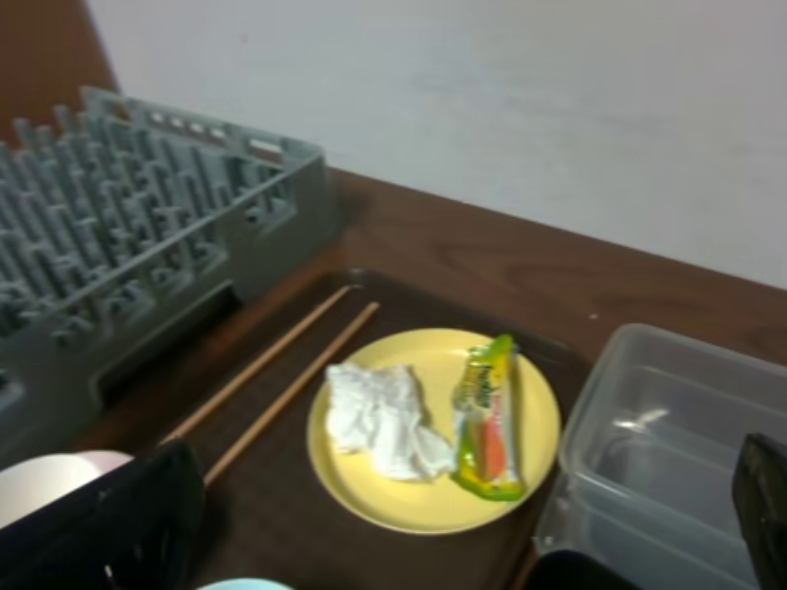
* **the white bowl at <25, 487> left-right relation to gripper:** left
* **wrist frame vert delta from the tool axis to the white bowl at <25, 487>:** 17.6 cm down
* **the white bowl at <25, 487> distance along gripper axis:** 17.4 cm
